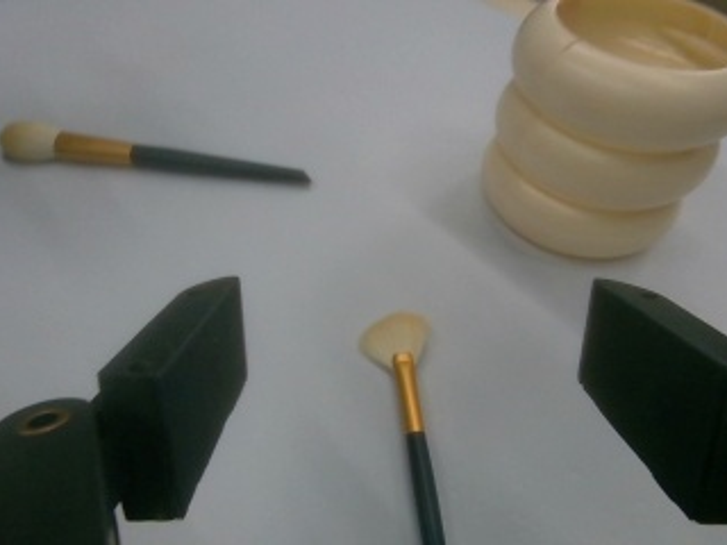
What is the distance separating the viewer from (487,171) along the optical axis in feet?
0.892

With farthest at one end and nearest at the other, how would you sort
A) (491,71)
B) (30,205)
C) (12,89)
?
(491,71), (12,89), (30,205)

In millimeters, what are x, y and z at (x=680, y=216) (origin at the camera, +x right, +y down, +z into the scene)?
(186, -33, 287)

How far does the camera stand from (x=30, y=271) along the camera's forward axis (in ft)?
0.770

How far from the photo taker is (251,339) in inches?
8.56

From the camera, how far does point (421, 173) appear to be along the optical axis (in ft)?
0.985

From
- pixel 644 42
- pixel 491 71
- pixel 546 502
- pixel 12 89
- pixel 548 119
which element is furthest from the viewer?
pixel 491 71

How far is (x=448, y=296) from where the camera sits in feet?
0.786

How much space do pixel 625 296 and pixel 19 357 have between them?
0.741 feet

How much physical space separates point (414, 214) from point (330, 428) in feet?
0.431

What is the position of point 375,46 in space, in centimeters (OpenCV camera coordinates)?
(1.0, -18.5, 40.4)

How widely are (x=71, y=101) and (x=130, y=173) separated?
0.095m

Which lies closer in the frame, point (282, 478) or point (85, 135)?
point (282, 478)

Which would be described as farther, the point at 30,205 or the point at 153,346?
the point at 30,205

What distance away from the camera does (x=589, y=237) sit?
23.7cm

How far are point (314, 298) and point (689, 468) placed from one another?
0.582 ft

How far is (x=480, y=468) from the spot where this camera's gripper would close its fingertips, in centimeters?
10.6

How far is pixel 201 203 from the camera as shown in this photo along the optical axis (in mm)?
272

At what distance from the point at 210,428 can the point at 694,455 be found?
0.244ft

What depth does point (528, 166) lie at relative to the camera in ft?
0.767

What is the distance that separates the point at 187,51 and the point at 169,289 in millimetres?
238

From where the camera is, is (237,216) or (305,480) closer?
(305,480)

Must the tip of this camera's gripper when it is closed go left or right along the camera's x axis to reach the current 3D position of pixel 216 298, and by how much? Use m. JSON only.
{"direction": "left", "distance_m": 0.036}

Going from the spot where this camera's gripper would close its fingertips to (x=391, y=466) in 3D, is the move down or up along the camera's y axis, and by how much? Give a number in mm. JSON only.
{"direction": "down", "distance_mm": 66}

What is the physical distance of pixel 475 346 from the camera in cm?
22.2

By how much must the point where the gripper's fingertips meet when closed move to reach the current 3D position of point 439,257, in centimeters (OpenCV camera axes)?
(3.0, -1.4, 14.3)

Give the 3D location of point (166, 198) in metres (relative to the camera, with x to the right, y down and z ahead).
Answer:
(-0.108, -0.041, 0.273)
